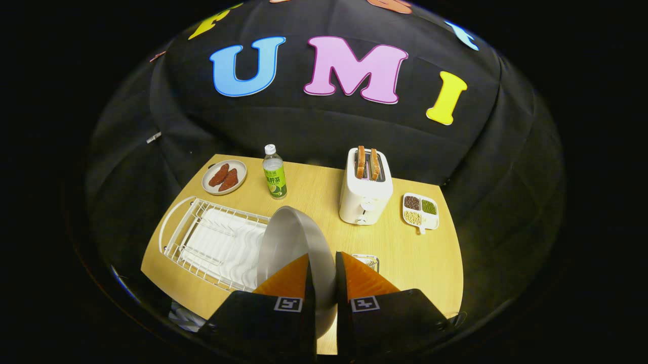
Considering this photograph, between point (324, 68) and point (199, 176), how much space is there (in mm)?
735

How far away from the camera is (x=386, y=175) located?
1.399 feet

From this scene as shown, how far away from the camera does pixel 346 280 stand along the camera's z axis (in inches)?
3.70

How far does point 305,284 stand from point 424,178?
0.91 m

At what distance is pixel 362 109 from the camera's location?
55.4 cm

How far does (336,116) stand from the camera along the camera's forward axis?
0.59 meters

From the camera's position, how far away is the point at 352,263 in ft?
0.39

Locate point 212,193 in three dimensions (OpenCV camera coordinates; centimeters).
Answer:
(-43.2, 2.1, 51.3)

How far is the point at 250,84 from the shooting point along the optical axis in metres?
0.47

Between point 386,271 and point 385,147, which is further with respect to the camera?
point 385,147

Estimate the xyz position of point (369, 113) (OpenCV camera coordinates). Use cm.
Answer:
(16.0, -33.2, 56.4)

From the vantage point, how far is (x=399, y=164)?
0.74 meters

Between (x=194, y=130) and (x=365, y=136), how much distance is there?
35.23 inches

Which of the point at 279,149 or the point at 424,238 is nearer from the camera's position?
the point at 424,238

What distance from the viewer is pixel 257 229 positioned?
441 mm

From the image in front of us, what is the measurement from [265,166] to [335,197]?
258 mm

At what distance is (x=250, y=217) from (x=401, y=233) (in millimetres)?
470

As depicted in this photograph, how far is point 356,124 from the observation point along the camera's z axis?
61.0 centimetres

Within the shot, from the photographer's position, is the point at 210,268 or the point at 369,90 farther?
the point at 369,90

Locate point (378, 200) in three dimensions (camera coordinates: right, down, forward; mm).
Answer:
(123, 33, 389)

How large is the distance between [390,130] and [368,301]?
27.10 inches

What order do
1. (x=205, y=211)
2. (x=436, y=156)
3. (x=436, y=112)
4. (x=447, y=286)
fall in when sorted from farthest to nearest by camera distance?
(x=436, y=156) → (x=436, y=112) → (x=205, y=211) → (x=447, y=286)

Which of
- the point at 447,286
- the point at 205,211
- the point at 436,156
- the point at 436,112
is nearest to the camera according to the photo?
the point at 447,286
